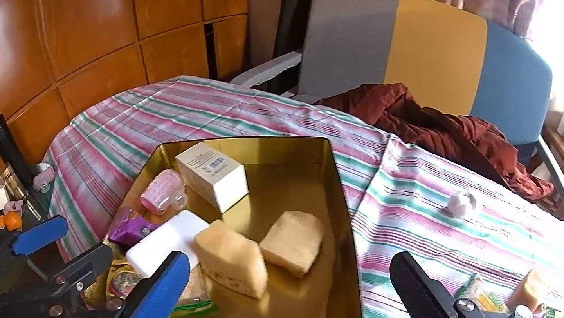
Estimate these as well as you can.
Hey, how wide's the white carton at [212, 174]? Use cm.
Looks like 6.7 centimeters.
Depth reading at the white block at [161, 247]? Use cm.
It's about 21.5 centimeters away.
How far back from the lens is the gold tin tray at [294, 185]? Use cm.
About 35.0 centimeters.
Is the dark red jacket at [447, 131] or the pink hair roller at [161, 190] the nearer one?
The pink hair roller.
